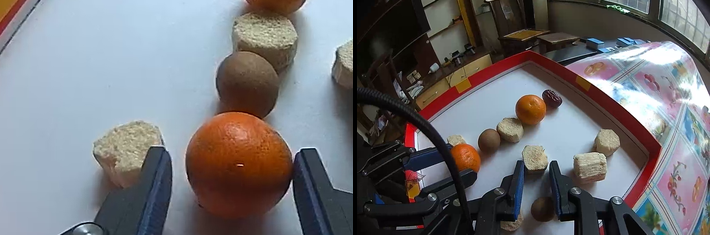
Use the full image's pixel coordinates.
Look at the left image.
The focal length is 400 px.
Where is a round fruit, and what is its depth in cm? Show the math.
Location: (249, 83)
Edges: (216, 77), (279, 89)
Size in the image = √((279 − 216)² + (89 − 77)²) = 64 px
Actual size ≈ 2.4 cm
Distance = focal length × actual size ÷ size in the image = 400 × 2.4 ÷ 64 = 15.0 cm
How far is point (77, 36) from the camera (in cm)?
17.9
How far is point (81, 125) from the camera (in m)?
0.153
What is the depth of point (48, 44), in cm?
17.6
